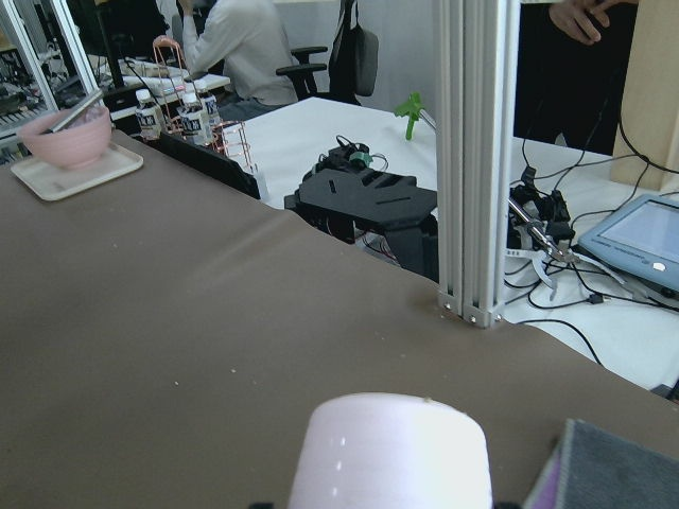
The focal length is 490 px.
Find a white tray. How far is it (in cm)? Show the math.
Location: (53, 182)
Edge pixels: (23, 182), (142, 160)
Apparent size = √((142 - 23)² + (182 - 160)²) = 121 px
True size ≈ 26.0 cm
Depth = focal length × true size / apparent size = 490 × 26.0 / 121 = 105.3 cm
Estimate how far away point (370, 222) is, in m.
0.717
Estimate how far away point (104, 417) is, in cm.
48.9
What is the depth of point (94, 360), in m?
0.563
